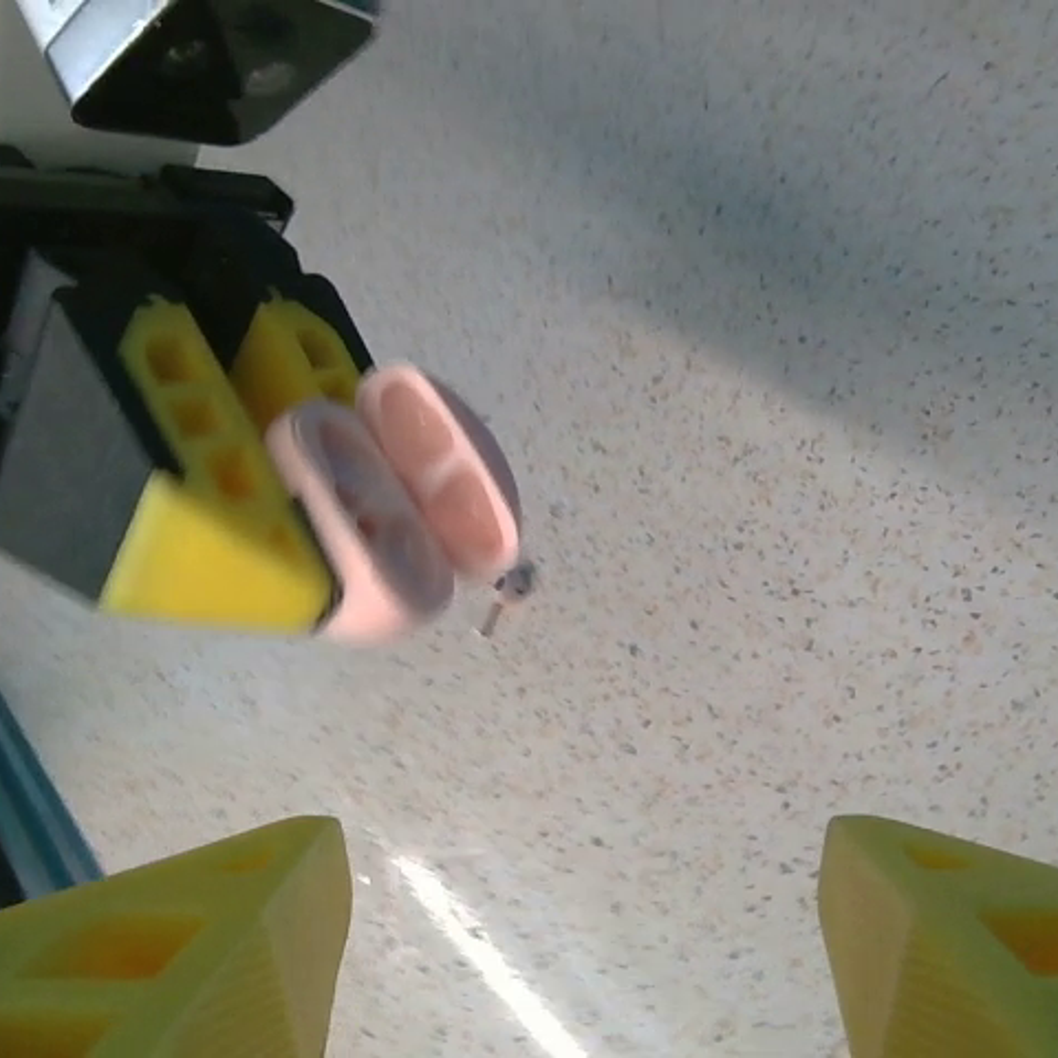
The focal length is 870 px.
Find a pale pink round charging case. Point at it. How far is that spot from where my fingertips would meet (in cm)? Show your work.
Where the fingertips would meet: pixel (582, 858), depth ≈ 9.3 cm
Pale pink round charging case: pixel (402, 483), depth ≈ 18.0 cm
Forward = object depth - fingertip depth = 18.0 - 9.3 = 8.7 cm
Right of the fingertips ≈ -3.6 cm
Down from the fingertips ≈ -4.6 cm
Straight-line distance = √(forward² + right² + down²) = √(8.7² + (-3.6)² + (-4.6)²) = 10.5 cm
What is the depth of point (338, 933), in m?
0.090
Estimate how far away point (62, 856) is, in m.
0.446
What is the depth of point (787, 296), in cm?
36.0
